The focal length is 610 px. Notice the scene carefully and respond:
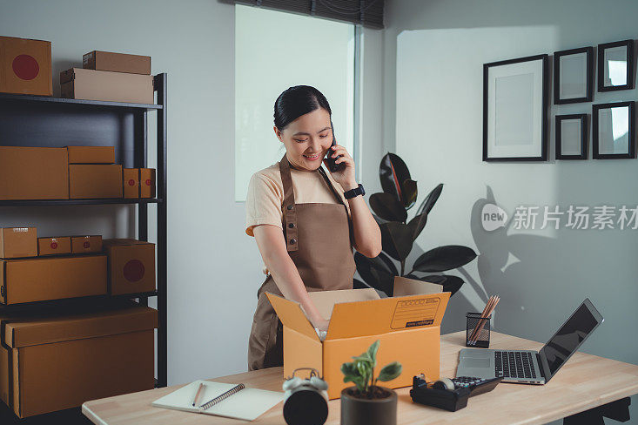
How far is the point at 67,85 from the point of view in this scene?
2824 mm

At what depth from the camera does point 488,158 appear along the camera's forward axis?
3.41 meters

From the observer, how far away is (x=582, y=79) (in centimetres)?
290

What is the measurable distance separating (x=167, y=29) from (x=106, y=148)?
2.91ft

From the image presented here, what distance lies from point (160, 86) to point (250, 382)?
175 centimetres

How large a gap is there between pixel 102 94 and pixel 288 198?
4.28ft

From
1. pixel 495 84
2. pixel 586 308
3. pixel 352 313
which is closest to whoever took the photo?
pixel 352 313

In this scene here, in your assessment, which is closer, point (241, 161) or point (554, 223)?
point (554, 223)

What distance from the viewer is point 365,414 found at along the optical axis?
129 centimetres

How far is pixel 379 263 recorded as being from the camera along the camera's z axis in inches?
133

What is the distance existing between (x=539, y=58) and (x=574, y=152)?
1.75ft

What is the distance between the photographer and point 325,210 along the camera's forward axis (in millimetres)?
2049

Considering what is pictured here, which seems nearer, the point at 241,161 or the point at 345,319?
the point at 345,319

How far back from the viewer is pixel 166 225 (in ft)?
10.0

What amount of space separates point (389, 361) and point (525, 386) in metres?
0.44

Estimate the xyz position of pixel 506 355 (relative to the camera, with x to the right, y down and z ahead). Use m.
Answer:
(0.63, 0.48, 2.02)

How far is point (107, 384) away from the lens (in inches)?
109

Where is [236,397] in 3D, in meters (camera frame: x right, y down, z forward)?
(-0.22, 0.49, 1.61)

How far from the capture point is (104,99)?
2810mm

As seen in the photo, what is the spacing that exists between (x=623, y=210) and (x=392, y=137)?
67.2 inches

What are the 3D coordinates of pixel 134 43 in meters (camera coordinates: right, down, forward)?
(-0.98, -0.90, 3.24)

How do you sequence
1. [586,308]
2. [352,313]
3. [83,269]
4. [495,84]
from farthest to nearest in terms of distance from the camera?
[495,84], [83,269], [586,308], [352,313]

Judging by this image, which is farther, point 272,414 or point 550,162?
point 550,162
